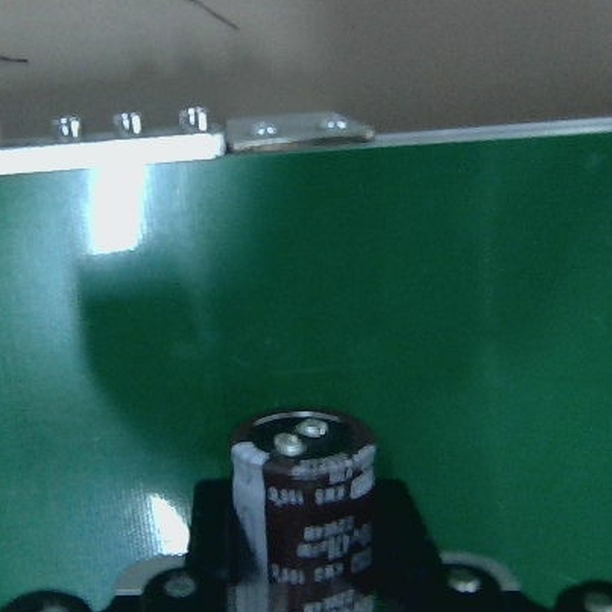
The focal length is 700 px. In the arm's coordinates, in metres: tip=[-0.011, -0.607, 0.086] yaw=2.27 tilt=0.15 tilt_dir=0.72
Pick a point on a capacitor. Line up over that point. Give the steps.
Capacitor: at (302, 462)
Where the gripper would land: (298, 523)
Error right in the image ~ -0.001 m
Error up in the image ~ 0.028 m
Image right, in the arm's axes = (cos(yaw), sin(yaw)) = (cos(2.27), sin(2.27)) = (-0.644, 0.765)
Image up, in the arm's axes = (-sin(yaw), cos(yaw)) = (-0.765, -0.644)
Move = error right * image right + error up * image up = -0.001 * (-0.644, 0.765) + 0.028 * (-0.765, -0.644) = (-0.021, -0.019) m
New position = tip + move = (-0.011, -0.607) + (-0.021, -0.019) = (-0.032, -0.626) m
Length of the move = sqrt((-0.021)**2 + (-0.019)**2) = 0.028 m
Already lined up (within 0.02 m)? 0.028 >= 0.02, so no
